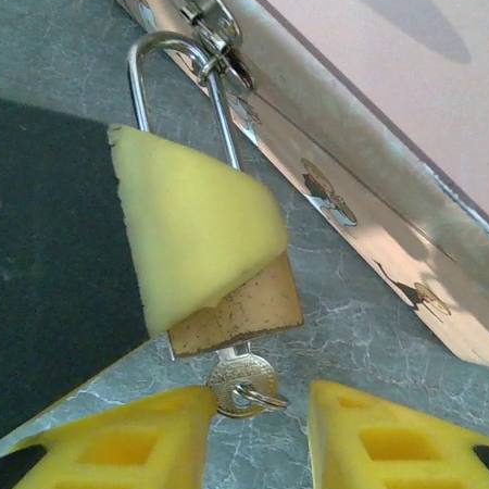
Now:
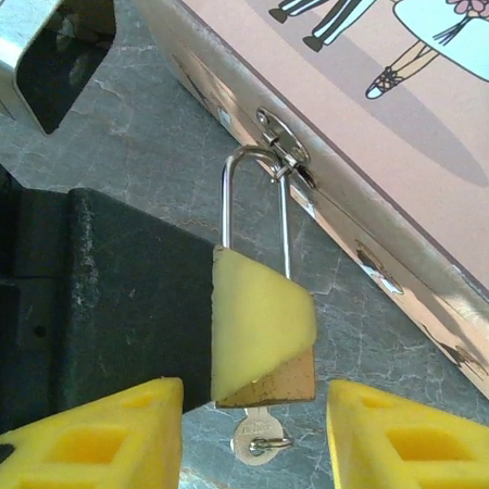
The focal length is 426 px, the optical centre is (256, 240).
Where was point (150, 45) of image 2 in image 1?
out of view
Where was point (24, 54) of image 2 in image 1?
out of view
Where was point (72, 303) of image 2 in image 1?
moved
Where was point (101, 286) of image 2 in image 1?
moved
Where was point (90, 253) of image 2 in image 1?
moved
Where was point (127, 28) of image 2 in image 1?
out of view
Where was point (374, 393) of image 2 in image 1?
on the gripper
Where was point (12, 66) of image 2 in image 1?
out of view
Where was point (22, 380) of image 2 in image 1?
out of view
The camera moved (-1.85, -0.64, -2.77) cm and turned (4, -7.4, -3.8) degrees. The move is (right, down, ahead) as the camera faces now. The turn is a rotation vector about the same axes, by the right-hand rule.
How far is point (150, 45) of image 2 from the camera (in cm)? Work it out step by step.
Same point in image 1: out of view, so can't triangulate
Estimated depth ≈ 24.4 cm
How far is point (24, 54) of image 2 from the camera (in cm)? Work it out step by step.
Same point in image 1: out of view, so can't triangulate
Estimated depth ≈ 9.6 cm
